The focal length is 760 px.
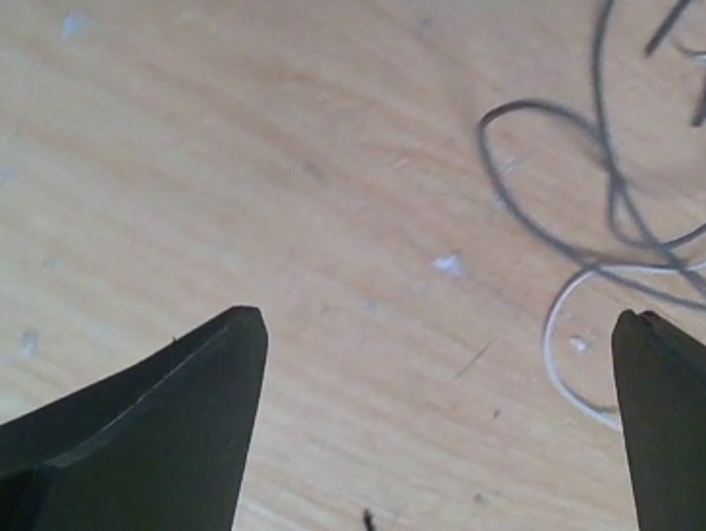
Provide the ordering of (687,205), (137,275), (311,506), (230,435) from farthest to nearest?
(687,205), (311,506), (137,275), (230,435)

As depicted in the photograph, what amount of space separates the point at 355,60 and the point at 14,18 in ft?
0.327

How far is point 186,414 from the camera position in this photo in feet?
0.358

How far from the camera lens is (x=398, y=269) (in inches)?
10.42

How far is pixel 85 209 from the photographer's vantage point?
23.3cm

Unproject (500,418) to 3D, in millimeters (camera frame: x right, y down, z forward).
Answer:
(57, 58, 287)

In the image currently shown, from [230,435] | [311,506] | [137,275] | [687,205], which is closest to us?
[230,435]

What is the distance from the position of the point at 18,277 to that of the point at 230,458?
130 millimetres

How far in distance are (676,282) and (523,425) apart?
0.087 meters

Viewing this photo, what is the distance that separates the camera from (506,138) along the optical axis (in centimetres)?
26.7

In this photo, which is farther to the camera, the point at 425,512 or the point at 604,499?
the point at 604,499

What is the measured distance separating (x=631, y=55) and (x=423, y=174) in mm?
96

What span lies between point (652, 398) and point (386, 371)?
0.524 feet

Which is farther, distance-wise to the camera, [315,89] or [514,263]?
[514,263]

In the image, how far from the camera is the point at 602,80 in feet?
0.900

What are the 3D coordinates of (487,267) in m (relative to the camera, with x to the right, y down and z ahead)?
(0.049, 0.001, 0.274)

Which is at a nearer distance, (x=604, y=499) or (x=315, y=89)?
(x=315, y=89)

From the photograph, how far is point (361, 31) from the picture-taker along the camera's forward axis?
24.6 cm

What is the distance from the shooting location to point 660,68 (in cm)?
28.1

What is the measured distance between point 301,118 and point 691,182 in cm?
16.2

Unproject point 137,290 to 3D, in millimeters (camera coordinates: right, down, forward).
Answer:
(-66, 8, 241)

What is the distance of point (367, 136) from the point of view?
9.96 inches

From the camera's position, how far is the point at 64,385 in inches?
9.45
